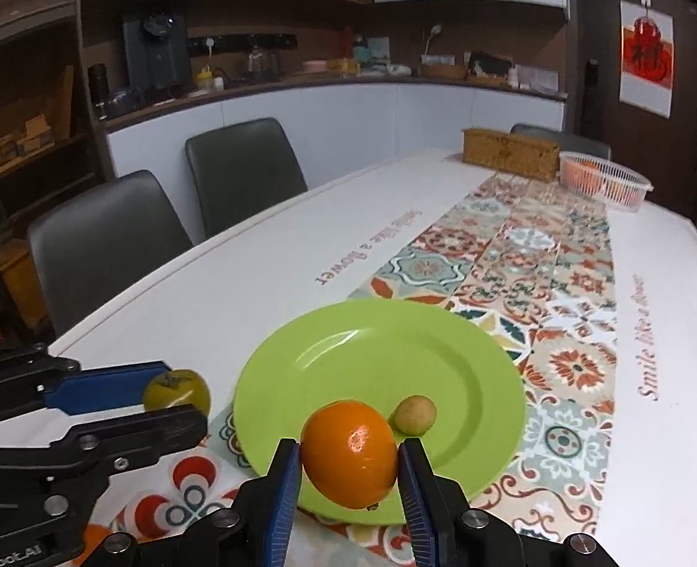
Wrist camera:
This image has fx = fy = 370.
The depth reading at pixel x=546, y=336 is 33.0 cm.
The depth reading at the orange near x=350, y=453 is 10.0 cm.
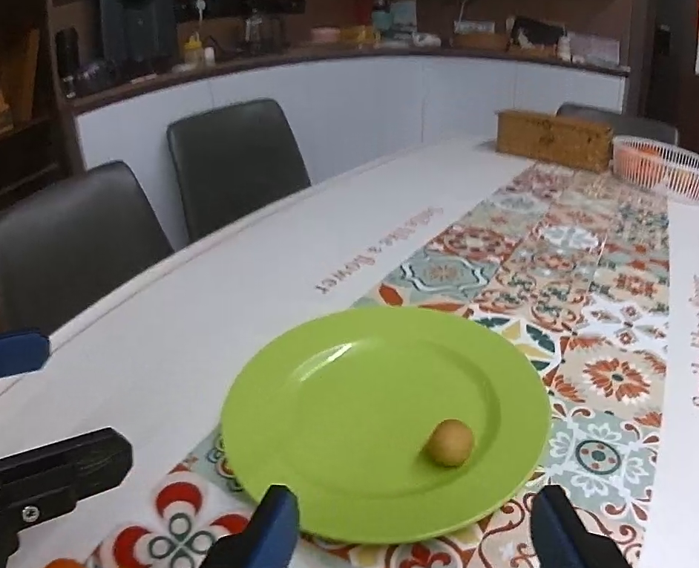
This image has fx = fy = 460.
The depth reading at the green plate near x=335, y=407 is 31.1 cm.
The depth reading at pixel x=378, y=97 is 170.3 cm.
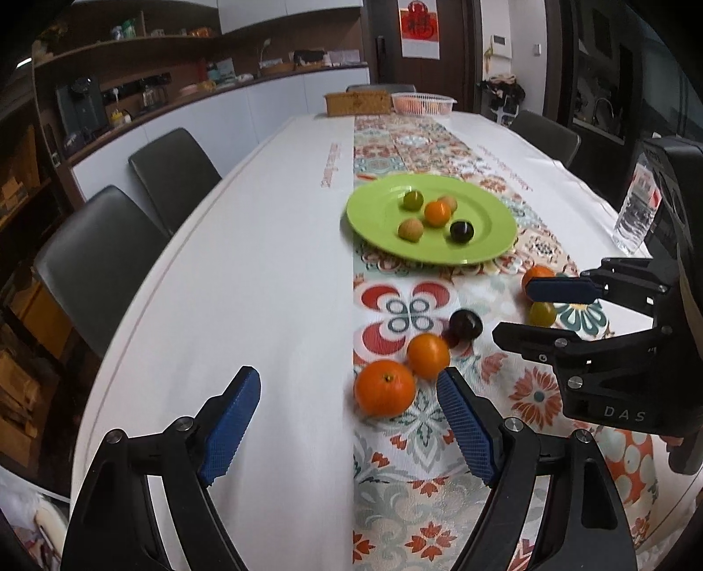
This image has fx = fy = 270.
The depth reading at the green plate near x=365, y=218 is 31.5 cm.
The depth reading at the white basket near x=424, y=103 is 81.4 cm.
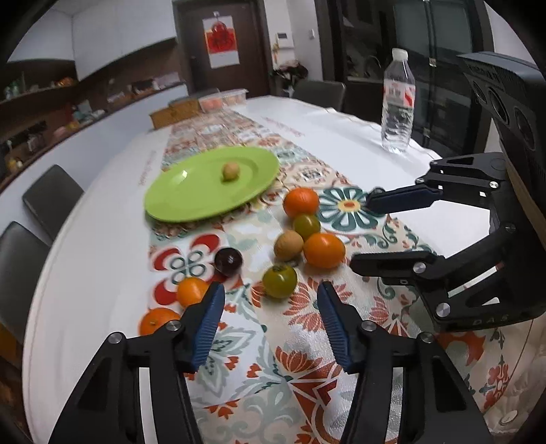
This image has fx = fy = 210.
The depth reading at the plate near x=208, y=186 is 30.9 cm.
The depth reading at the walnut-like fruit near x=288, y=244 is 18.4 cm.
